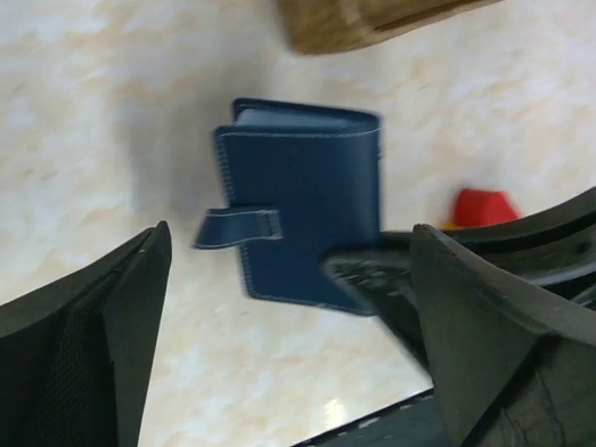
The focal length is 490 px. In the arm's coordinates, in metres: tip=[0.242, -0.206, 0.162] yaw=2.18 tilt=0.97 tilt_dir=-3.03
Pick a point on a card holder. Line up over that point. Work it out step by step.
Card holder: at (300, 202)
Where the gripper would land: (134, 195)
Offset right in the picture ≈ 0.050 m
Offset up in the picture ≈ 0.002 m
Picture right, in the arm's axes = (cos(yaw), sin(yaw)) = (cos(2.18), sin(2.18)) = (-0.572, 0.820)
Picture up, in the arm's axes = (-sin(yaw), cos(yaw)) = (-0.820, -0.572)
Move = offset right · picture right + offset up · picture up = 0.050 · (-0.572, 0.820) + 0.002 · (-0.820, -0.572) = (-0.030, 0.040) m
Goal = tip + move = (0.242, -0.206) + (-0.030, 0.040) = (0.212, -0.166) m
Length of the move = √((-0.030)² + 0.040²) = 0.050 m
Lined up to begin with (within 0.02 m)? 0.050 ≥ 0.02, so no
